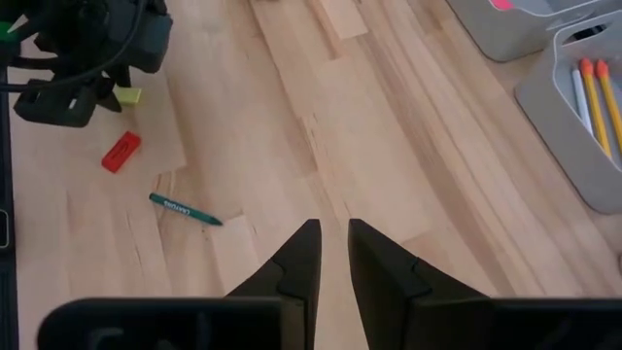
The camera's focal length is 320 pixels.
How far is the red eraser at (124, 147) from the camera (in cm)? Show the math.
True size ~ 4.9 cm
Edge pixels: (107, 168), (135, 135)
Apparent size = sqrt((135 - 107)**2 + (168 - 135)**2) = 43 px
Distance from the camera = focal length * true size / apparent size = 320 * 4.9 / 43 = 36.5 cm
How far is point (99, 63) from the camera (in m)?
0.286
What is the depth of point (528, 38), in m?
0.359
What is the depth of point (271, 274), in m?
0.066
